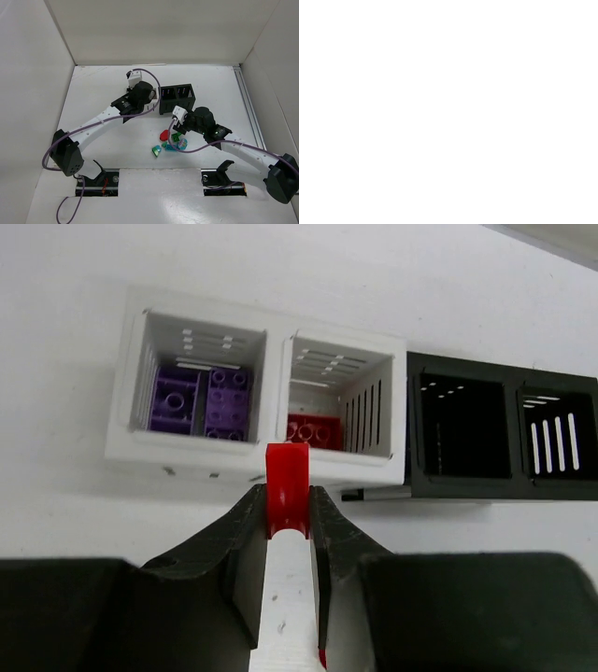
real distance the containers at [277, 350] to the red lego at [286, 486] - 5.0 in
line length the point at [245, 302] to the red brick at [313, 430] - 6.1 in
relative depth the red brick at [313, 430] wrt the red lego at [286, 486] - 7.8 in
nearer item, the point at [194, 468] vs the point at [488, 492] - the point at [194, 468]
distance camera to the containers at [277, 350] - 9.3 in
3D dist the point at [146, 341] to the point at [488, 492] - 10.1 in
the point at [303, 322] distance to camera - 9.6 in
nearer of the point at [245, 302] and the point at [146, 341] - the point at [146, 341]
